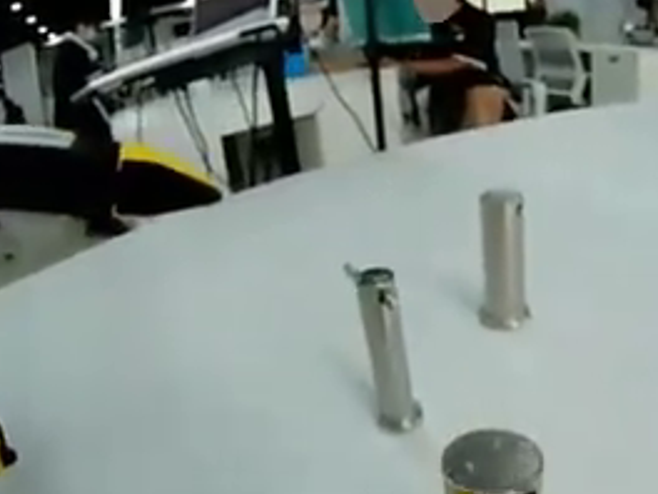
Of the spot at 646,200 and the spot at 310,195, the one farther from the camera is the spot at 310,195.
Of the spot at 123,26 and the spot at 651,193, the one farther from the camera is the spot at 123,26.
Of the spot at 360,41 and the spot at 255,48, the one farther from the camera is the spot at 360,41.
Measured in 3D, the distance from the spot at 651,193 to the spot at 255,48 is 0.52 metres.
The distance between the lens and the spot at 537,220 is 0.36 metres.
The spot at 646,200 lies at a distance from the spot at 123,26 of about 5.09 metres.
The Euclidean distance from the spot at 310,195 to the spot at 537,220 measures 0.22 metres.
